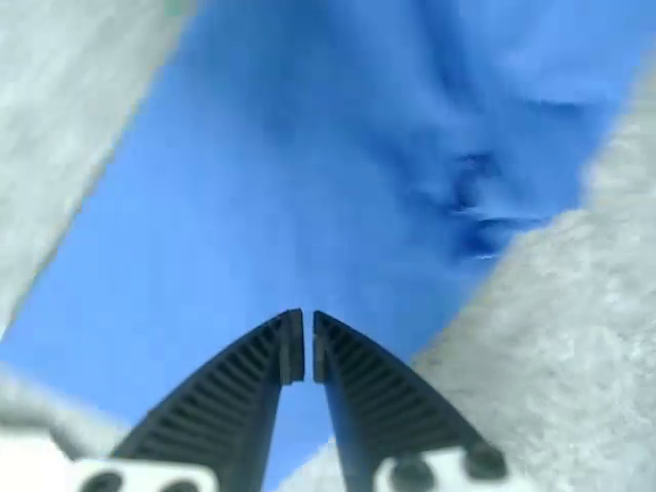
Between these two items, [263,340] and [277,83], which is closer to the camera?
[263,340]

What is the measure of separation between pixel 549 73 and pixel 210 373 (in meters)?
0.157

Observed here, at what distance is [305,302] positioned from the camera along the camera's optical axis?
0.679 ft

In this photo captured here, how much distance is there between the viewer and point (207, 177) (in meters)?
0.188

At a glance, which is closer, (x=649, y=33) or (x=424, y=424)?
(x=424, y=424)

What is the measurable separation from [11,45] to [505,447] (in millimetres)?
279

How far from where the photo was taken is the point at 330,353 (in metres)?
0.118

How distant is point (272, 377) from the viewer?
11.3 centimetres

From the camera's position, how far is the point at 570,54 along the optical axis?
16.8 cm

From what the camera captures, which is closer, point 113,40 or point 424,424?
point 424,424

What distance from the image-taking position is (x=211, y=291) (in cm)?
20.6

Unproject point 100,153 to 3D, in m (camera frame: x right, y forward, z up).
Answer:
(-0.090, 0.185, 0.037)

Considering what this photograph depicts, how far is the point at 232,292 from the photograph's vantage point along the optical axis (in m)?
0.206

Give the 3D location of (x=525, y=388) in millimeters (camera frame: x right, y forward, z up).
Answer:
(95, 221, -67)

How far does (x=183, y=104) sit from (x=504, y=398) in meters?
0.195

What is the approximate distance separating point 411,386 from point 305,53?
0.413 ft

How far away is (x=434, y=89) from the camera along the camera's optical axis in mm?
173
